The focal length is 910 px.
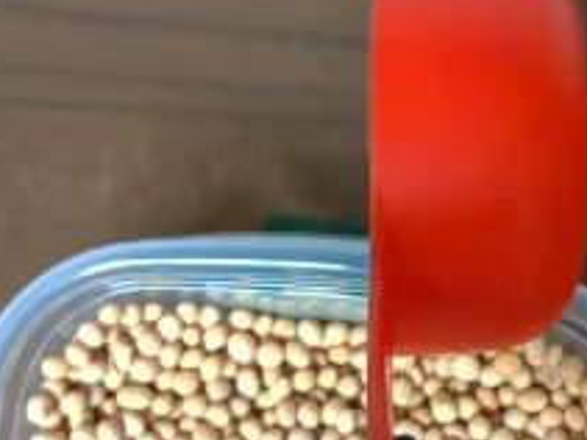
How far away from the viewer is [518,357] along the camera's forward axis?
21.1 centimetres

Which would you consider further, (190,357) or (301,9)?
(301,9)

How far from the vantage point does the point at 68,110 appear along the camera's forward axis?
0.985ft

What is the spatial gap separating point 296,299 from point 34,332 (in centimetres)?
6.0

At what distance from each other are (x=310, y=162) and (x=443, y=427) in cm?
10.5

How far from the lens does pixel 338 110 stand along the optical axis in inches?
11.31

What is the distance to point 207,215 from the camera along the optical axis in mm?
284

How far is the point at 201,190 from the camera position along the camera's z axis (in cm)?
28.7

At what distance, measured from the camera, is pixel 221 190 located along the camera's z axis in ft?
0.94

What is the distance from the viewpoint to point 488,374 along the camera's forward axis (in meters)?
0.21

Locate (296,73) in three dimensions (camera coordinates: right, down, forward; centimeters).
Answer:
(0.2, -4.6, 29.3)

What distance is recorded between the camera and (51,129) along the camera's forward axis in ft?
0.98

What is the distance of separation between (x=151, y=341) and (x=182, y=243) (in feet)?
0.08

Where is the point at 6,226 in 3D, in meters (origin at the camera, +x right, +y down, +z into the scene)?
(-0.089, 0.003, 0.292)

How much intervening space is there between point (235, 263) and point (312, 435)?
0.04 metres

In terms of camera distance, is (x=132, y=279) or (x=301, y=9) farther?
(x=301, y=9)
